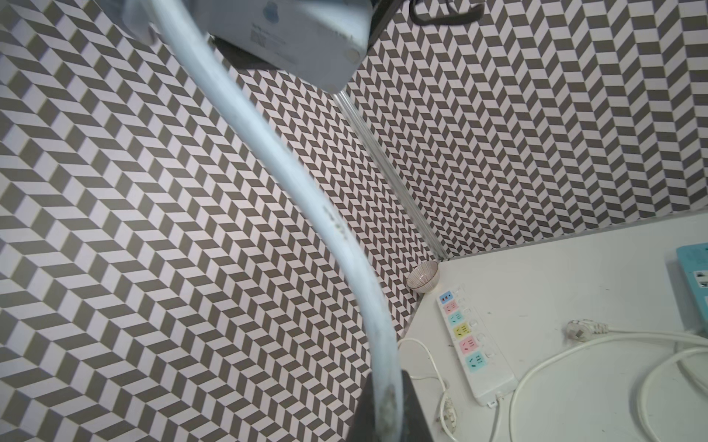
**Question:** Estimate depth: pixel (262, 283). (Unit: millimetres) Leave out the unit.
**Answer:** 502

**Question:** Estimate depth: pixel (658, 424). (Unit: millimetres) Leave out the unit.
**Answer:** 294

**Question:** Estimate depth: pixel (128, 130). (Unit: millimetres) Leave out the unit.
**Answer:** 405

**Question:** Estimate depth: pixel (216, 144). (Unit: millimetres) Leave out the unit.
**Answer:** 487

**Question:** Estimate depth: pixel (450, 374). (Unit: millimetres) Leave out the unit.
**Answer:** 514

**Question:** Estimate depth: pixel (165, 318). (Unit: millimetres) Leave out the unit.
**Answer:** 397

